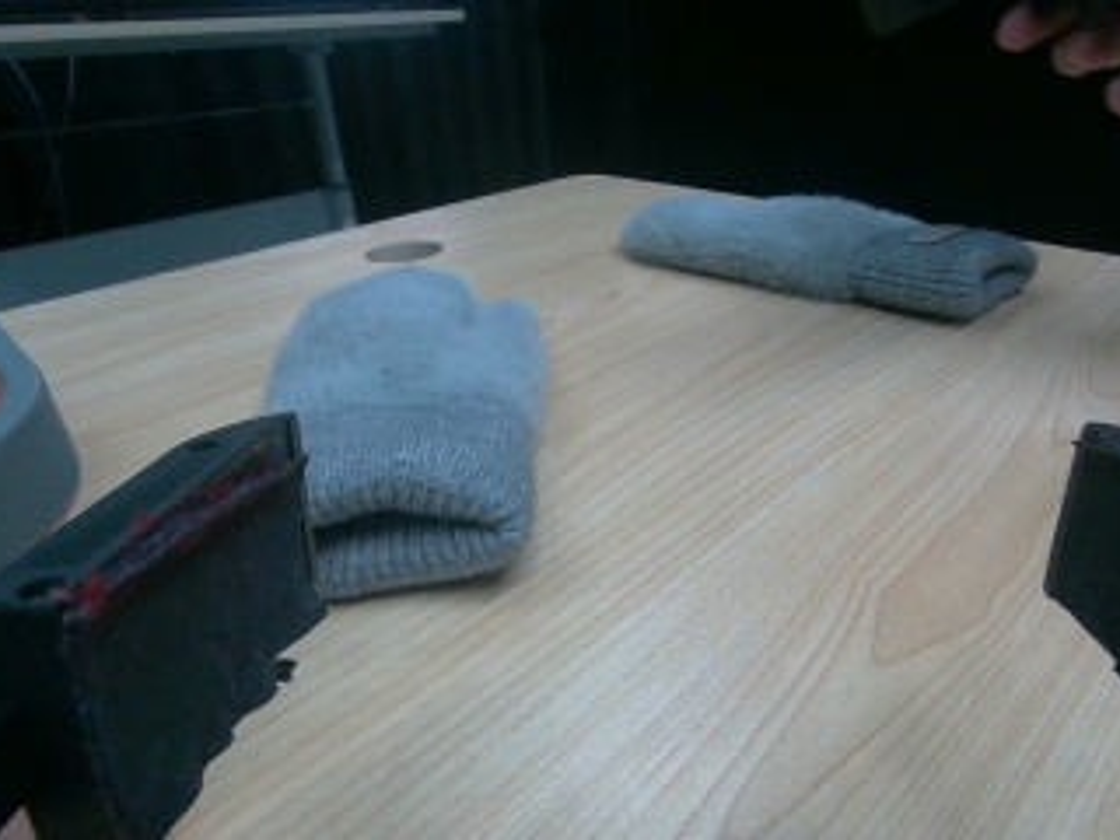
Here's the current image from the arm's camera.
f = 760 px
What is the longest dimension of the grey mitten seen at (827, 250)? 21.0 cm
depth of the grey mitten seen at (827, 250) 38.1 cm
